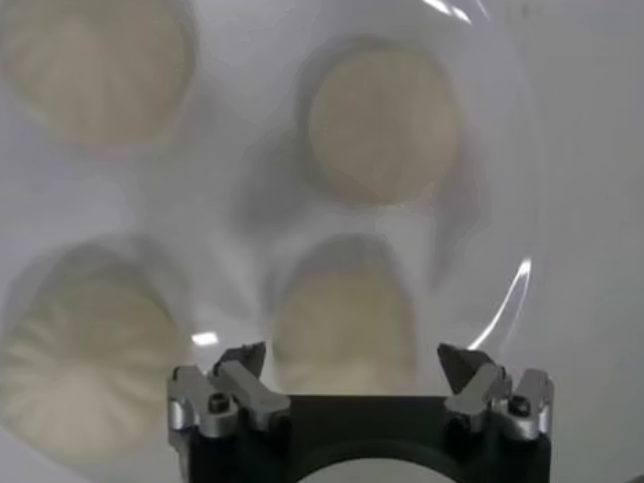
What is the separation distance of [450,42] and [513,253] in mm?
130

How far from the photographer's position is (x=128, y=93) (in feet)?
0.77

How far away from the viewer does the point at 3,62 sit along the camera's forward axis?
22.0 centimetres

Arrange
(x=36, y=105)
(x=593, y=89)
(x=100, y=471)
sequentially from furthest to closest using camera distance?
(x=593, y=89) > (x=100, y=471) > (x=36, y=105)

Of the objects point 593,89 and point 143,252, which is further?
point 593,89

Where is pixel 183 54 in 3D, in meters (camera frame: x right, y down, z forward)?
(-0.073, -0.098, 0.239)

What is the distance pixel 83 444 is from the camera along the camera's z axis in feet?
0.78

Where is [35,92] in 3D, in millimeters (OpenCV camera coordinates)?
(-142, -74, 226)

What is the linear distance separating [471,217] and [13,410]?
0.897ft

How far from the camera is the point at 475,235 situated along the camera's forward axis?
0.888 ft

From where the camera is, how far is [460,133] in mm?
265

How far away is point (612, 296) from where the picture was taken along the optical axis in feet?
0.94

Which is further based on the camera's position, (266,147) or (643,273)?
(643,273)

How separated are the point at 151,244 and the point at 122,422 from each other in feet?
0.32

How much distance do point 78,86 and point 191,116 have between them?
0.06 metres

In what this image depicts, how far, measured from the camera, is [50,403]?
0.774 feet

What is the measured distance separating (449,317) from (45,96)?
249mm

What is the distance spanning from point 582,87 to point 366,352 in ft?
0.70

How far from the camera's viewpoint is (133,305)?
24.3 centimetres

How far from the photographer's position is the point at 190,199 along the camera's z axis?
0.25 meters

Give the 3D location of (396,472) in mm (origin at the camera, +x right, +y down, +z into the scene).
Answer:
(21, 66, 127)

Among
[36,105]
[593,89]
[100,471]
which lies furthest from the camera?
[593,89]
